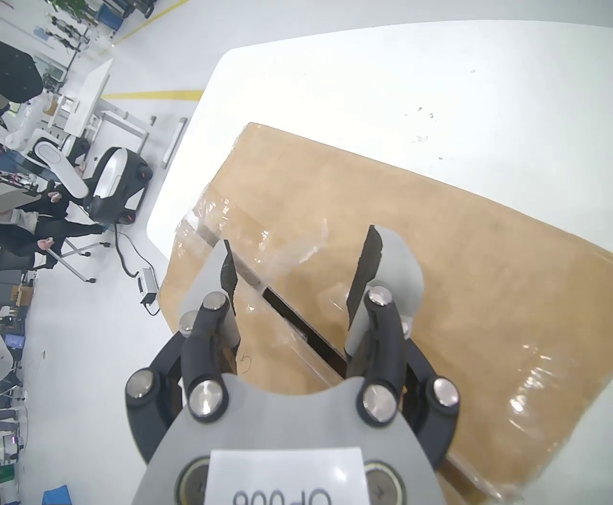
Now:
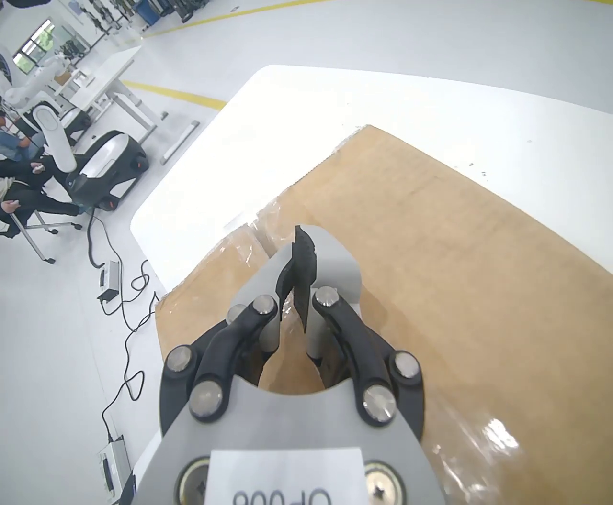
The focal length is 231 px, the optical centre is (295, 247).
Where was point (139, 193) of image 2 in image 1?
[150, 200]
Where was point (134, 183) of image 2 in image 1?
[144, 193]
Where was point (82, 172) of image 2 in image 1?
[95, 194]
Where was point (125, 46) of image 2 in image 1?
[99, 59]
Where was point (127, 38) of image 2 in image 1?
[99, 50]
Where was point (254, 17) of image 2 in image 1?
out of view
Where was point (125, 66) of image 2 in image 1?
[103, 82]
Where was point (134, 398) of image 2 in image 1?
hidden
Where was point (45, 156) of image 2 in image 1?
[58, 185]
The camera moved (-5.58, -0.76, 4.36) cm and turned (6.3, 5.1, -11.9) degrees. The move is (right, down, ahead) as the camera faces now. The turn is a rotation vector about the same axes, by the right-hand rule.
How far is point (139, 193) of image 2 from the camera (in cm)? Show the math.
Same point in image 1: (150, 200)
Lens distortion: small
Corrected for the turn = (150, 200) rotated by (-6.3, -5.1, 11.9) degrees = (135, 192)
Disparity in x = 135 − 139 = -4 px, too small to triangulate
Estimated depth ≈ 190.5 cm
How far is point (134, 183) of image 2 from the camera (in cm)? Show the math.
Same point in image 1: (144, 193)
Lens distortion: small
Corrected for the turn = (144, 193) rotated by (-6.3, -5.1, 11.9) degrees = (130, 184)
Disparity in x = 130 − 134 = -4 px, too small to triangulate
Estimated depth ≈ 200.1 cm
